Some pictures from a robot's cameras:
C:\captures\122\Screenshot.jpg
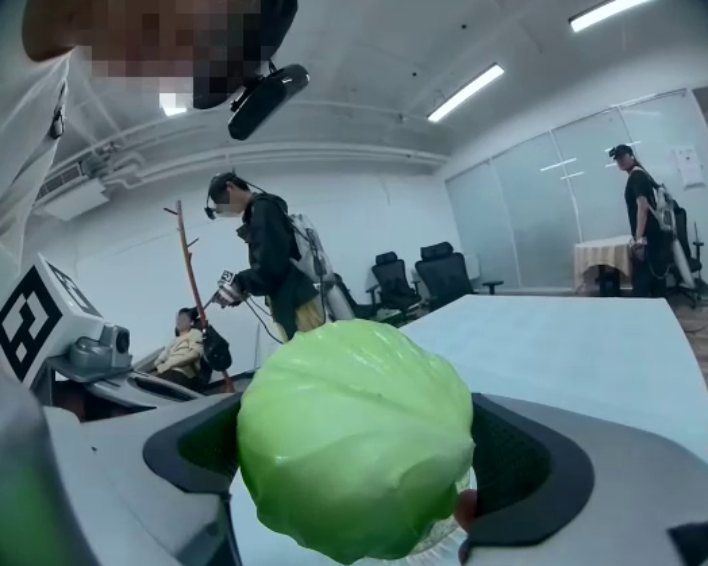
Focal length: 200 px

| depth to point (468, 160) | 10ft |
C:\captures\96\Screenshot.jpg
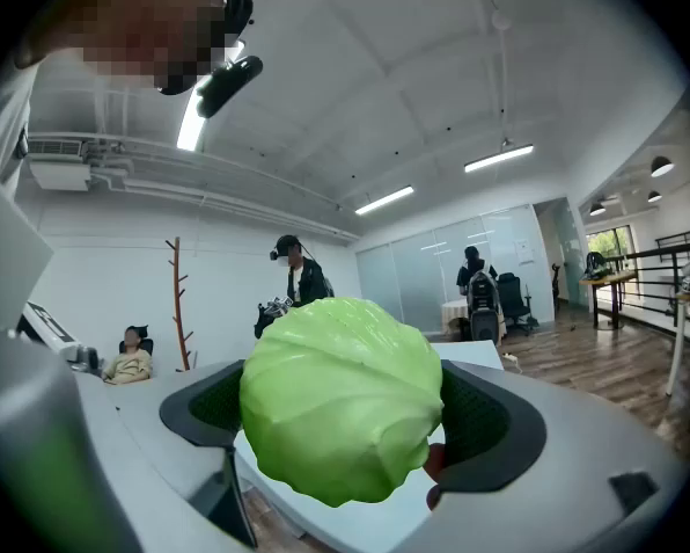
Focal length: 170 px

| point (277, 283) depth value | 9ft |
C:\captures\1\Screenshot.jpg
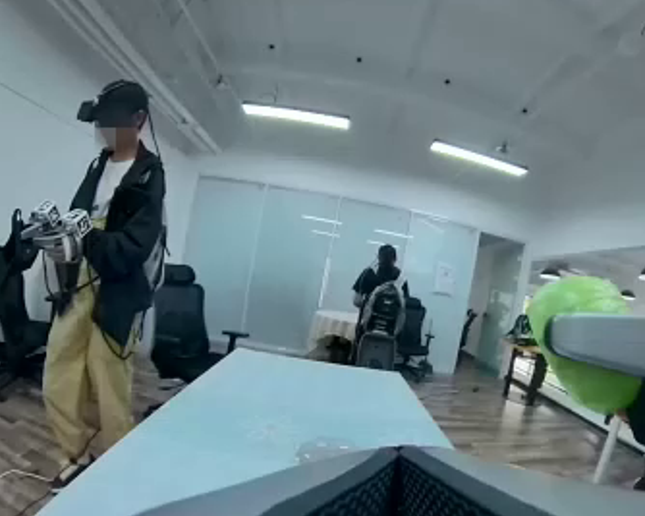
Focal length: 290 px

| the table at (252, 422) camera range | 2ft |
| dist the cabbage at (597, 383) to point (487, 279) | 17ft |
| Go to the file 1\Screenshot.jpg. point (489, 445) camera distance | 6ft |
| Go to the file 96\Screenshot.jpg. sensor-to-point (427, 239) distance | 12ft |
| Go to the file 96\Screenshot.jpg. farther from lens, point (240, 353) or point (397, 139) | point (397, 139) |
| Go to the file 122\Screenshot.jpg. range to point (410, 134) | 10ft |
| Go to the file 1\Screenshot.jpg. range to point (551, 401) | 9ft |
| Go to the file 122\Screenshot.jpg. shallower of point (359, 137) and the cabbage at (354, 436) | the cabbage at (354, 436) |
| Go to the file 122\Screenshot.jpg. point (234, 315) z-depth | 7ft |
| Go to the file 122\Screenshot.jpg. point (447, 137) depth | 10ft |
